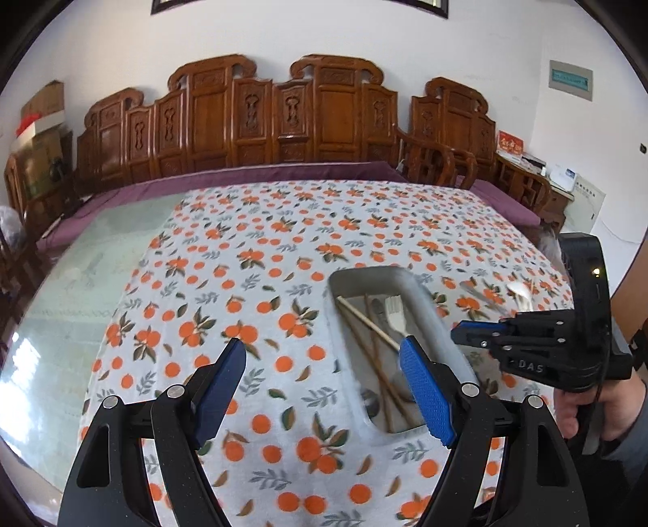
Between pixel (181, 404) and pixel (466, 254), which is at greater depth?
=> Pixel (466, 254)
In three-dimensional space, how far apart are pixel (285, 194) and pixel (351, 202) (centimetres)?
=> Around 17.7 cm
I wonder if pixel (156, 405) is further away from the camera than pixel (285, 194). Yes or no?
=> No
Find the distance between pixel (417, 353) and the camera. Use centimetres.
=> Around 10.0 cm
What depth does the camera see pixel (351, 202) at (centimetres)?
=> Around 61.0 cm
